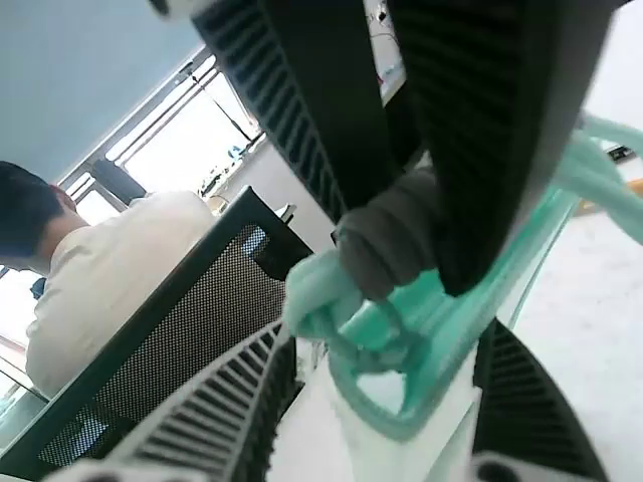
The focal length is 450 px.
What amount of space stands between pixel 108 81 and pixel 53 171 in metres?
0.520

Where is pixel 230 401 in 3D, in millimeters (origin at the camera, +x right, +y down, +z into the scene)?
(-19, 32, 93)

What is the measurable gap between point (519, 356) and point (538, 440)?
0.92 inches

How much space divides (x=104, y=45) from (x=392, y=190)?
2.615 metres

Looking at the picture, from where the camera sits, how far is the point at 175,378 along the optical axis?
589 millimetres

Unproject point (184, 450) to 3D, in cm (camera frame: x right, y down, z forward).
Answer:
(-2.5, 3.7, 8.1)

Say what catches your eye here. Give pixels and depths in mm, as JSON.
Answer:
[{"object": "chair", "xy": [192, 332], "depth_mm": 596}]

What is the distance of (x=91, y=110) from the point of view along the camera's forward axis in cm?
227.6

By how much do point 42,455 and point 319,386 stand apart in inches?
13.21

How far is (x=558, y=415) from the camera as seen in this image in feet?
0.282

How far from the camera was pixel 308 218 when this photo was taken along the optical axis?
2704 mm

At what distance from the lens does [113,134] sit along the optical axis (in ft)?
7.709

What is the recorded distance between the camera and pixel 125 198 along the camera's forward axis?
2.406 m

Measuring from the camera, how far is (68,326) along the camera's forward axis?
0.751 m

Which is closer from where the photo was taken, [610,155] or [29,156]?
[610,155]

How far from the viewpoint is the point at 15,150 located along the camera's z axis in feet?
7.051

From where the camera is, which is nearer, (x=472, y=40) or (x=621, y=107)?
(x=472, y=40)

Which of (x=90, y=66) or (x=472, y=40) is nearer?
(x=472, y=40)
